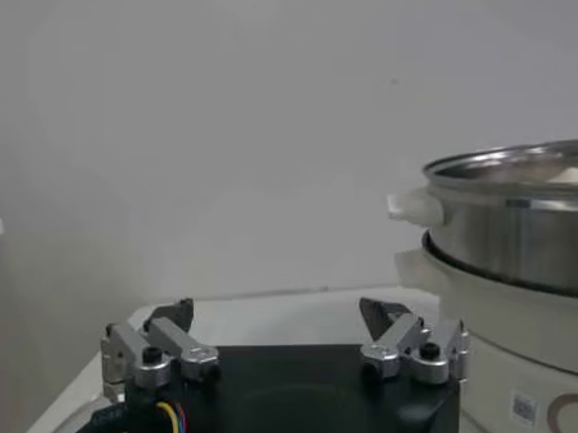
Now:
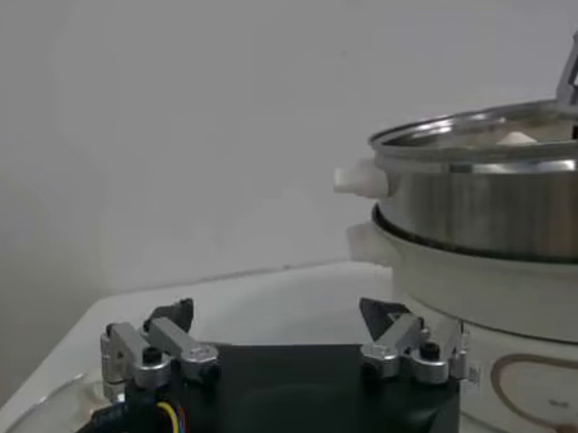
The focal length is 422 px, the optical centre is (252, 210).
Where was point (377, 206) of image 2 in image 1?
[428, 234]
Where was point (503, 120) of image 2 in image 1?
[560, 155]
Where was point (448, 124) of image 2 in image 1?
[503, 156]
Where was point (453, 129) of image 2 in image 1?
[507, 162]
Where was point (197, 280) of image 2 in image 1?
[238, 296]
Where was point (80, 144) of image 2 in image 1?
[135, 158]
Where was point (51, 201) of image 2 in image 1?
[103, 211]
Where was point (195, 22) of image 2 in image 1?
[251, 47]
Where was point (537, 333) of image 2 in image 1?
out of view
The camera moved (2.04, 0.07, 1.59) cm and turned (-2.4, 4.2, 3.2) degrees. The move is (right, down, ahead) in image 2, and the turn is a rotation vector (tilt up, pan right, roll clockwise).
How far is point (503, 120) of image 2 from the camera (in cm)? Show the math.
Same point in image 1: (560, 155)
Lens distortion: small
Without the rotation = (560, 155) rotated by (2.4, -4.2, -3.2) degrees = (513, 124)
Shift in x = 513 - 503 = 10 px
Pixels from centre = 513 - 252 = 261 px
Depth = (focal length * move right - pixels from centre * move ahead) / shift = (422 * 2.04 - 261 * 1.59) / 10 = (860.88 - 414.99) / 10 = 445.89 / 10 = 44.6 cm
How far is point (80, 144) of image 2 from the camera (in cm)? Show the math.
Same point in image 1: (135, 158)
Lens distortion: small
Without the rotation = (135, 158) rotated by (2.4, -4.2, -3.2) degrees = (97, 146)
Shift in x = 97 - 80 = 17 px
Pixels from centre = 97 - 252 = -155 px
Depth = (focal length * move right - pixels from centre * move ahead) / shift = (422 * 2.04 - (-155) * 1.59) / 17 = (860.88 - (-246.45)) / 17 = 1107.33 / 17 = 65.1 cm
